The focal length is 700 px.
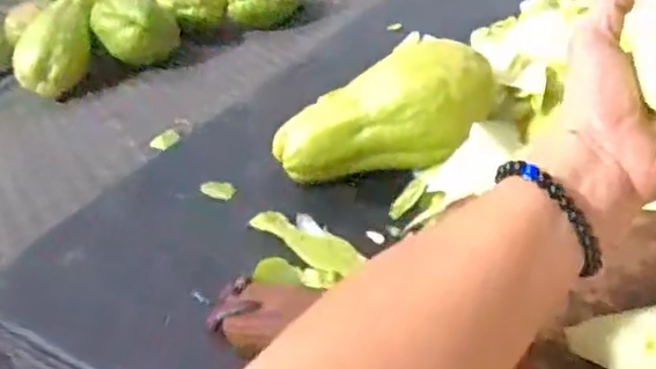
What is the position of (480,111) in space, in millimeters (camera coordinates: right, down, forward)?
(117, -57, 524)

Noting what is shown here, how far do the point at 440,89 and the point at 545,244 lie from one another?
0.21 m

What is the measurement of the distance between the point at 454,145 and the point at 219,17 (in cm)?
47.6

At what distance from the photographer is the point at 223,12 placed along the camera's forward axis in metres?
0.89

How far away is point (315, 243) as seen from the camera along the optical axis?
476 mm

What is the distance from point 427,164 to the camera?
0.53 metres

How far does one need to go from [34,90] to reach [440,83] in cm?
48.8

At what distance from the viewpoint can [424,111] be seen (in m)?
0.51

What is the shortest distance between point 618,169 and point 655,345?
85mm

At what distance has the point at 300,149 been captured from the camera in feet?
1.73

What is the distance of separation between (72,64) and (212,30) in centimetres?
17.2

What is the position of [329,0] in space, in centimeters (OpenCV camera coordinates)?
(0.4, -26.3, 97.6)

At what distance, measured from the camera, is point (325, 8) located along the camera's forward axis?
3.162 ft

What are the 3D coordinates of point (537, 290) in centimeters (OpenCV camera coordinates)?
(9.7, 4.8, 32.1)

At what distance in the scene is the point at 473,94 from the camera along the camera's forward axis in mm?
512

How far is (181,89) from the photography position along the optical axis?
854 mm

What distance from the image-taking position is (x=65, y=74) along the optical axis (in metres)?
0.80
